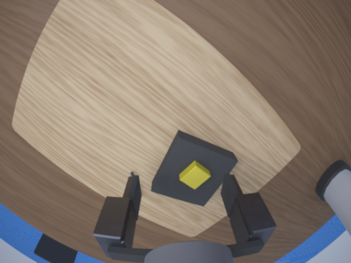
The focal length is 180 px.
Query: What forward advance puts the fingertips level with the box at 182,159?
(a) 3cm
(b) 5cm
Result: a
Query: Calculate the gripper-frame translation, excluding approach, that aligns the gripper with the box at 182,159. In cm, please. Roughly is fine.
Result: Right by 0cm and up by 1cm
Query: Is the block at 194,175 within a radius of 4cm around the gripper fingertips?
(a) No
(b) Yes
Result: b
